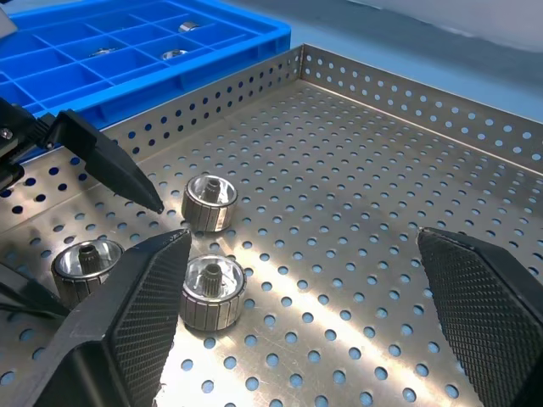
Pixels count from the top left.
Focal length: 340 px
Q1. Estimate the metal roller near (209, 197)'s real width, not how big it looks in the image. Give it in cm. Tell me briefly.
A1. The metal roller near (209, 197): about 3.6cm.

Q2. In this picture, how far from the camera is the metal roller near (209, 197) in cm? Answer in a sentence.
A2. It's roughly 23.9cm from the lens.

